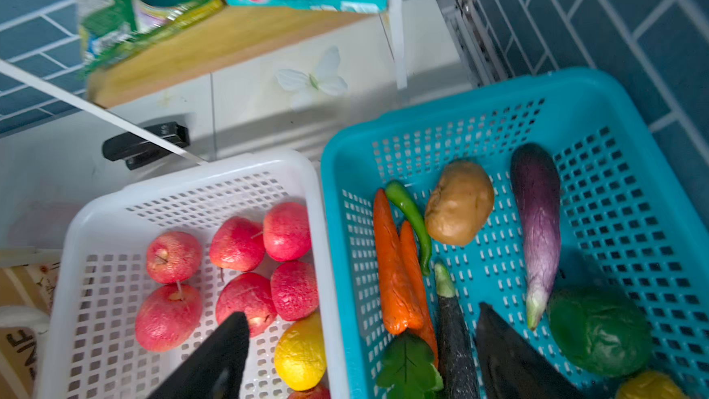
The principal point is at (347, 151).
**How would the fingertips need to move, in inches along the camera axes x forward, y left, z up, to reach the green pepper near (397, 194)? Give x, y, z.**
(8.7, -1.9, 0.8)

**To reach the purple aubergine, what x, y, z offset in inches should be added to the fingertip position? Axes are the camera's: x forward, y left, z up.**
(7.3, -7.2, 1.7)

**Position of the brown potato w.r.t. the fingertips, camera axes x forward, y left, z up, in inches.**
(6.9, -4.0, 0.5)

